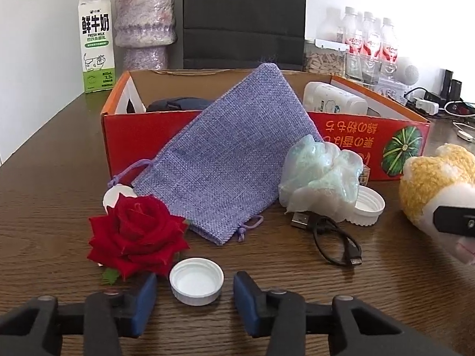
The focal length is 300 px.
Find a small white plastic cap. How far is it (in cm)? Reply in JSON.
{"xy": [197, 282], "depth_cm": 16.6}
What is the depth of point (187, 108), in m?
0.276
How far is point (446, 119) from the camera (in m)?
0.585
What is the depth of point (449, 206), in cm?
15.6
